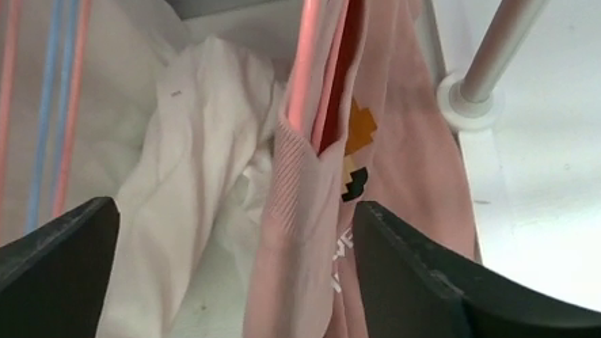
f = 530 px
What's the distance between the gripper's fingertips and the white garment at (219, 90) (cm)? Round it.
25 centimetres from the fingertips.
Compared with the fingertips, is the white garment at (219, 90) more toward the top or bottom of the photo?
The white garment at (219, 90) is closer to the top edge than the fingertips.
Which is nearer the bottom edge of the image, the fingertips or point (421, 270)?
Point (421, 270) is nearer the bottom of the image than the fingertips.
